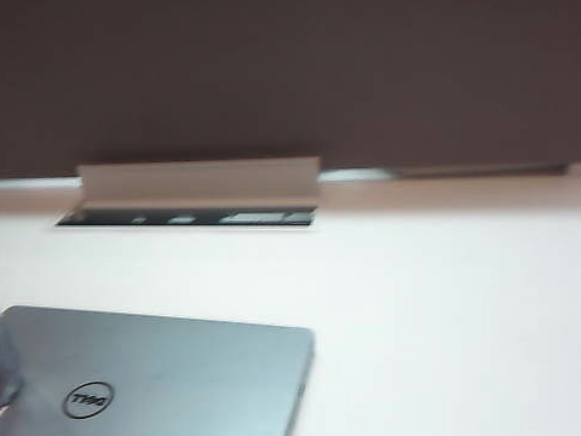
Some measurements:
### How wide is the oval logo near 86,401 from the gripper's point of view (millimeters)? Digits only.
40

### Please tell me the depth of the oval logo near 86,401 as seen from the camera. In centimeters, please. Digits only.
43.9

